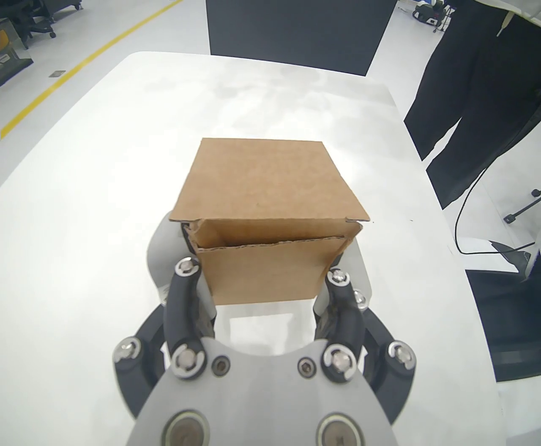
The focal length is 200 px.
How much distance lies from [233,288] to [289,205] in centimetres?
6.2

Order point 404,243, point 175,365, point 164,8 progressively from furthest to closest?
point 164,8 → point 404,243 → point 175,365

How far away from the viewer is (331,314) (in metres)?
0.080

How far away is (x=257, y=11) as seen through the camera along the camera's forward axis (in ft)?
2.431

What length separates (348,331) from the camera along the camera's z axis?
6.9cm

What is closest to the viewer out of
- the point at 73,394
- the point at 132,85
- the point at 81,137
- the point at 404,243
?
the point at 73,394

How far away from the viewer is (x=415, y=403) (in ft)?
0.521

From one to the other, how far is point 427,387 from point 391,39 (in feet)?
13.753

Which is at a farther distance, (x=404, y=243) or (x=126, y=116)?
(x=126, y=116)

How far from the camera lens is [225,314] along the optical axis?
0.626 ft

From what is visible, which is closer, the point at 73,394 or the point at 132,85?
the point at 73,394

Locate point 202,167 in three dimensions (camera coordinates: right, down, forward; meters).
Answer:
(-0.033, -0.031, 0.109)

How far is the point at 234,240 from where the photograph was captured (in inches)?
3.64

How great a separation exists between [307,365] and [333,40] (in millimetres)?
1142

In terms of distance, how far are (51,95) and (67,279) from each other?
7.175 feet

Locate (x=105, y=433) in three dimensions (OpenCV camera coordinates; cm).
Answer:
(-12.4, 16.3, 13.8)

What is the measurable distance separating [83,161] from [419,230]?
457 millimetres

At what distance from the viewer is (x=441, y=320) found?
19.5 centimetres

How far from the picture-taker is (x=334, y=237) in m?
0.093

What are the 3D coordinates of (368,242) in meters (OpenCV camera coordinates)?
(0.124, 0.020, 0.236)

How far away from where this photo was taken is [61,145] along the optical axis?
10.90 inches

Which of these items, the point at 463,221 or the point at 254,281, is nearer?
the point at 254,281

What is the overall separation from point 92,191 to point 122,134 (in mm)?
110
